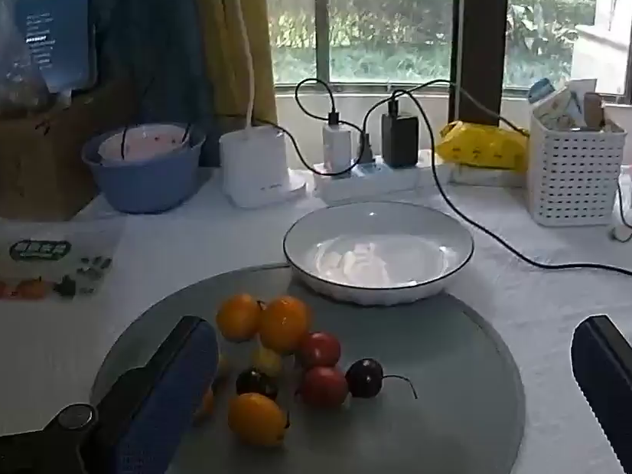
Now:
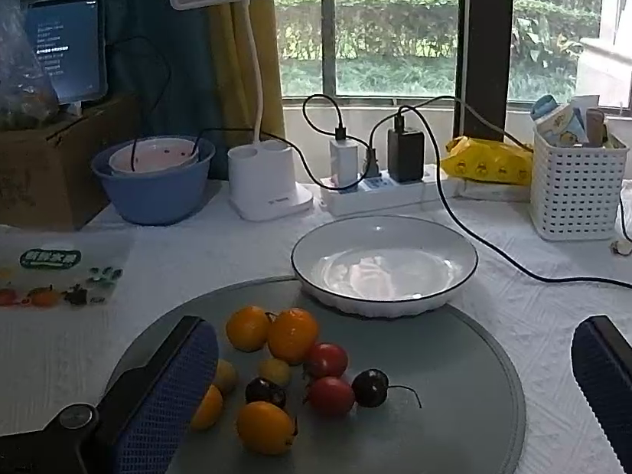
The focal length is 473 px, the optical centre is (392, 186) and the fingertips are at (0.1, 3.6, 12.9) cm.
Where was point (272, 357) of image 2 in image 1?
[263, 347]
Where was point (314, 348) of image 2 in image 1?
[307, 337]
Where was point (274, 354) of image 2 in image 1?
[265, 344]
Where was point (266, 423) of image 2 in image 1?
[258, 415]
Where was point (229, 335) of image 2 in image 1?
[219, 325]
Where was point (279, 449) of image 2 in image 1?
[272, 442]
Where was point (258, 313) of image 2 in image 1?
[249, 302]
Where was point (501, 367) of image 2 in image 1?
[499, 356]
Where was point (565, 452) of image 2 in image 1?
[567, 444]
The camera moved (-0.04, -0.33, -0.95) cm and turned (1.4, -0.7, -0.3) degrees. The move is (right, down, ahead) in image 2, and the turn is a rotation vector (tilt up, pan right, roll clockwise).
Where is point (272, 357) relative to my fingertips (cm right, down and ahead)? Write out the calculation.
Match in image 1: (263, 347)
Lens distortion: too large to triangulate
Estimated depth: about 32.3 cm
Right of the camera: about -8.9 cm
Down from the camera: about 12.6 cm
Offset = (right, down, depth) - fingertips = (-8.9, 12.6, 32.3) - (0.1, 3.6, 12.9) = (-9.0, 9.0, 19.4) cm
Would the fingertips close on that exact spot? no
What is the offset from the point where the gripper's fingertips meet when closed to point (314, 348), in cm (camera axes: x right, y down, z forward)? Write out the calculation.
Match in image 1: (307, 337)
Lens distortion: small
Without the rotation = (307, 337) rotated by (-1.4, 0.7, 0.3) degrees = (311, 349)
Parallax in x = 311 - 314 = -3 px, too small to triangulate
Estimated depth: about 32.7 cm
Right of the camera: about -5.7 cm
Down from the camera: about 11.7 cm
Offset = (right, down, depth) - fingertips = (-5.7, 11.7, 32.7) - (0.1, 3.6, 12.9) = (-5.8, 8.1, 19.8) cm
Would the fingertips close on that exact spot? no
